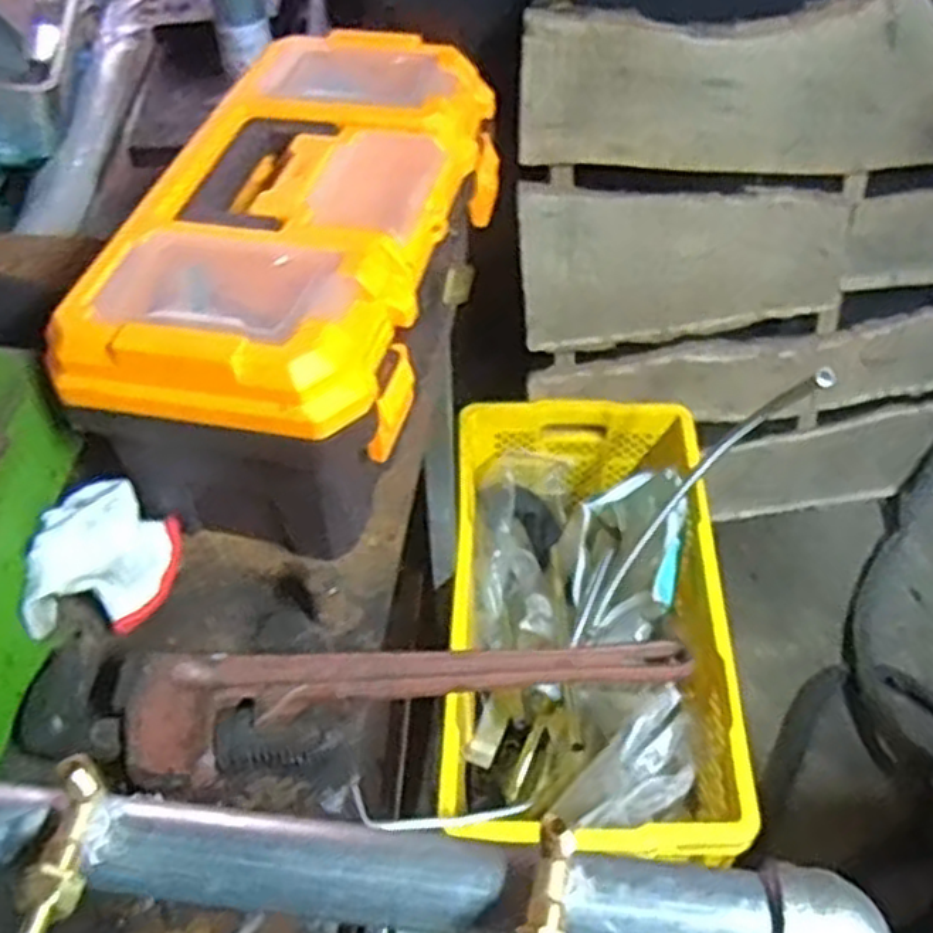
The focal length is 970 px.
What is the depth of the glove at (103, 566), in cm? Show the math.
Opposite edges: (117, 478), (118, 634)
Physical size: about 10.6 cm
Size in pixels = sqrt((118 - 117)^2 + (634 - 478)^2) = 156 px
Depth = focal length * physical size / size in pixels = 970 * 10.6 / 156 = 65.9 cm
